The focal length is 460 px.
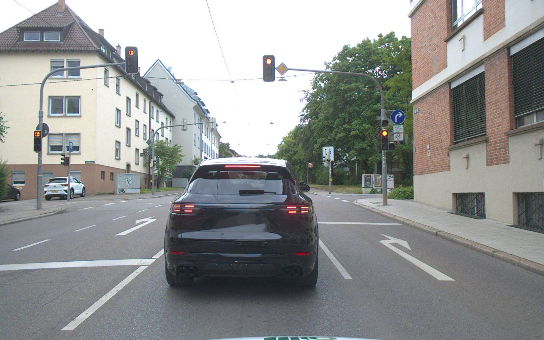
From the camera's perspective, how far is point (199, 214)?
5342 millimetres

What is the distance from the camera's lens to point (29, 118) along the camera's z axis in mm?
36837

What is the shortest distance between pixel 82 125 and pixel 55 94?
129 inches

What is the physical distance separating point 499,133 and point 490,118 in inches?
25.6

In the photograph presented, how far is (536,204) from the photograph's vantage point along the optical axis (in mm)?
11369

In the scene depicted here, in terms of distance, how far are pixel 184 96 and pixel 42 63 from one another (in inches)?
1255

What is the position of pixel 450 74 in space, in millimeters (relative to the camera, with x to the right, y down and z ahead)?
(6128, -3086, 16063)

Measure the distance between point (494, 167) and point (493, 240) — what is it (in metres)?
4.07

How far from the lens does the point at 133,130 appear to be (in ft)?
155

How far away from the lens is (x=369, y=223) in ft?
44.7

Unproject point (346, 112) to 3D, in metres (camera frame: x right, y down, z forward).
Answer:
(6.47, -4.80, 42.19)

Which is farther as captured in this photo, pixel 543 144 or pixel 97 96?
pixel 97 96

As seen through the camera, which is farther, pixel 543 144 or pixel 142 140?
pixel 142 140

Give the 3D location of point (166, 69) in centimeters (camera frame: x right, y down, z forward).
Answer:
(-1653, -1391, 6858)

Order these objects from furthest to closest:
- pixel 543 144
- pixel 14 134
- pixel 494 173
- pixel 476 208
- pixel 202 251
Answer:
pixel 14 134 > pixel 476 208 > pixel 494 173 > pixel 543 144 > pixel 202 251

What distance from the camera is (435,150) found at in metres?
17.7

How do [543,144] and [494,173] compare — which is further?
[494,173]

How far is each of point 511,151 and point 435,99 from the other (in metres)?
5.84

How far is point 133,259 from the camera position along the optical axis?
25.9 ft

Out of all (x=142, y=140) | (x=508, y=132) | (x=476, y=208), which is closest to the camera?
(x=508, y=132)

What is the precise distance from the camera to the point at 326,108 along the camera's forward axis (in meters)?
44.5

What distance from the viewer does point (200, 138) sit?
76.4 m

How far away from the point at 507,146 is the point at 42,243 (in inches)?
470
